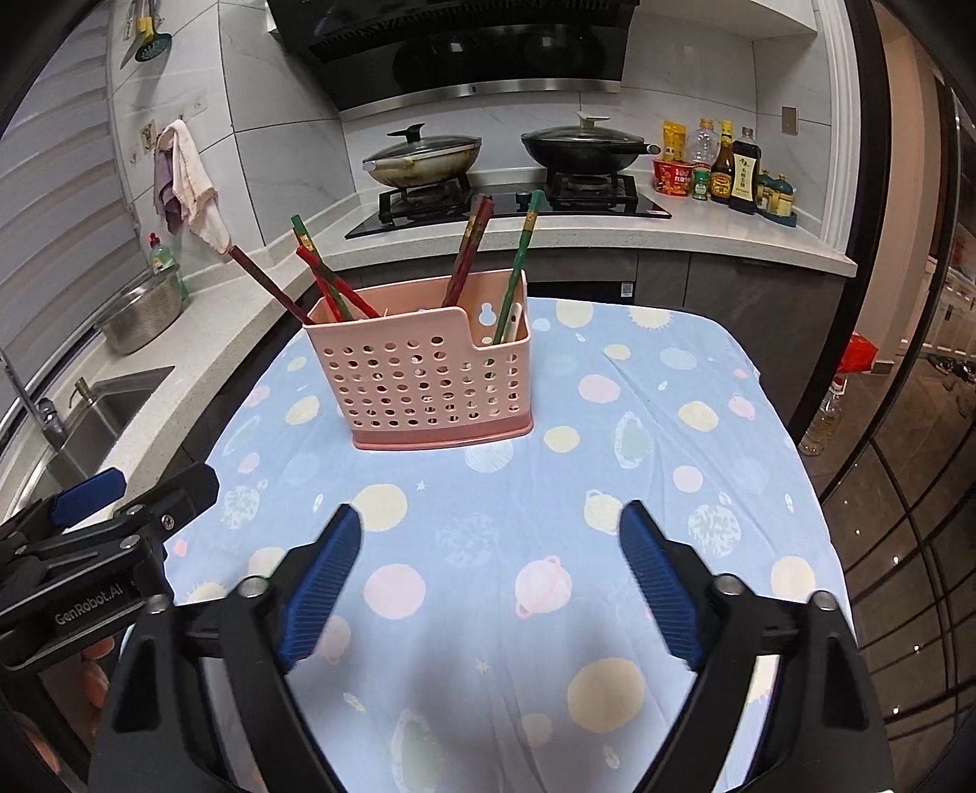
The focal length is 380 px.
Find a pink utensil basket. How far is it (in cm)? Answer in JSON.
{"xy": [415, 378], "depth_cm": 31.1}
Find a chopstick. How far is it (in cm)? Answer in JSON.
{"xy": [235, 252], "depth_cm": 21.0}
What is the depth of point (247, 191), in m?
0.610
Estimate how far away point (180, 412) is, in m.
0.377
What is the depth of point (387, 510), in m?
0.315
